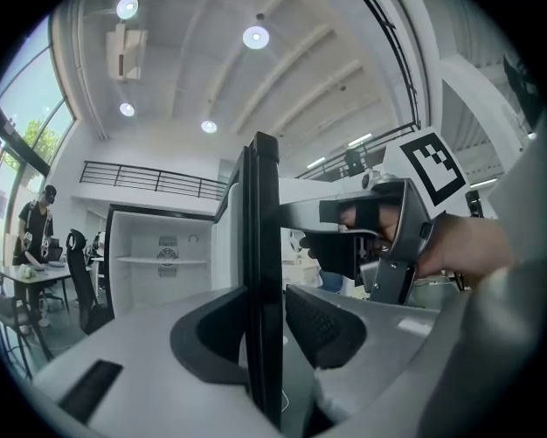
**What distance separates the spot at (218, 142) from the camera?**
Approximately 5214 mm.

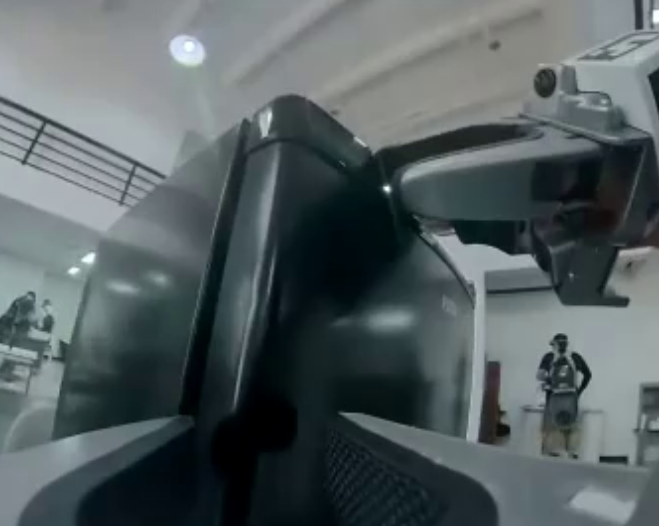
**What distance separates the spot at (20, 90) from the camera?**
Approximately 2534 mm.

